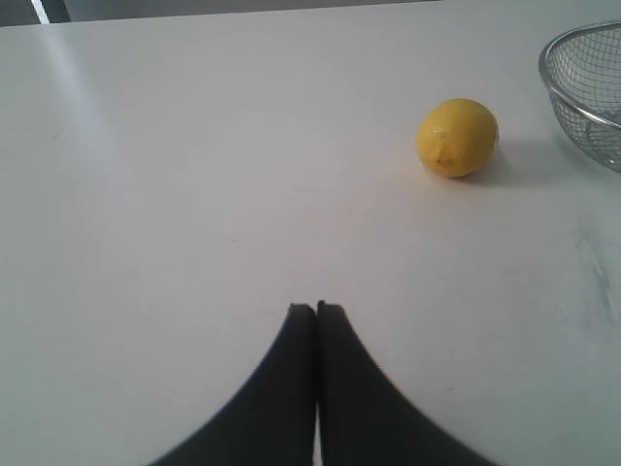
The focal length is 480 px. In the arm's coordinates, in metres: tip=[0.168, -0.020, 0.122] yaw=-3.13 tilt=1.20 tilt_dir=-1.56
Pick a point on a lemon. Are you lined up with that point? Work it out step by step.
Lemon: pixel (457, 137)
Spot straight below the gripper: below the picture
Gap right in the picture ≈ 0.103 m
Gap up in the picture ≈ 0.218 m
Picture right, in the arm's axes = (cos(yaw), sin(yaw)) = (cos(-3.13), sin(-3.13)) = (-1.000, -0.012)
Picture up, in the arm's axes = (-sin(yaw), cos(yaw)) = (0.012, -1.000)
Move = gap right · picture right + gap up · picture up = 0.103 · (-1.000, -0.012) + 0.218 · (0.012, -1.000) = (-0.100, -0.219) m
Goal = tip + move = (0.168, -0.020) + (-0.100, -0.219) = (0.068, -0.239) m
Distance to move = √((-0.100)² + (-0.219)²) = 0.241 m
Lined up (within 0.02 m)? 0.241 ≥ 0.02, so no
